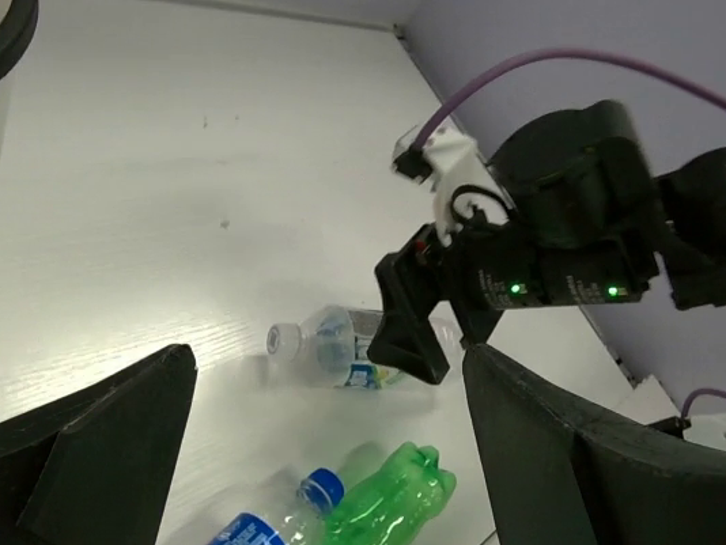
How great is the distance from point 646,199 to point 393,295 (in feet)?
0.51

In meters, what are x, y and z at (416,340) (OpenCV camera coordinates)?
(0.036, 0.047, 0.362)

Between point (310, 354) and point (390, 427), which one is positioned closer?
point (310, 354)

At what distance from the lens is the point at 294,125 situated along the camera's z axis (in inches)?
25.92

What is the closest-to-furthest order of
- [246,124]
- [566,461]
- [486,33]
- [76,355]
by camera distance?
[566,461], [76,355], [246,124], [486,33]

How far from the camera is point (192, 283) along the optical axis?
18.21 inches

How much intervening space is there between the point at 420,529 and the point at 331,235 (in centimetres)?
30.9

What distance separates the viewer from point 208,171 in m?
0.54

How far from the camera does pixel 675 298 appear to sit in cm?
29.5

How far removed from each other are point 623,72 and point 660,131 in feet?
0.32

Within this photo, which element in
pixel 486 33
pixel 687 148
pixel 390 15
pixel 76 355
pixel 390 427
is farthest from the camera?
pixel 390 15

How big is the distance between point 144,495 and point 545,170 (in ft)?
0.80

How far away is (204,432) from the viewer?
0.40m

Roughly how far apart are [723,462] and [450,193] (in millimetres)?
295

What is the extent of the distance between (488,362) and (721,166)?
248 millimetres

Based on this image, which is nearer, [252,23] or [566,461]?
[566,461]

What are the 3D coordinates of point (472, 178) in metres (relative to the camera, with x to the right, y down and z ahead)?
(0.071, -0.061, 0.352)

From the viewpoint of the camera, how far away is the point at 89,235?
1.423 feet

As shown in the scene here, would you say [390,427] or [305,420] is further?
[390,427]

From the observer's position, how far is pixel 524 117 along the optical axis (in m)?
0.87

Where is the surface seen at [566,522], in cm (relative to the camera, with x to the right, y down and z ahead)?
(3.2, 3.9, 8.1)

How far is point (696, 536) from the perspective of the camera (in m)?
0.05

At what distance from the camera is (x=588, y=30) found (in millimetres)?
779
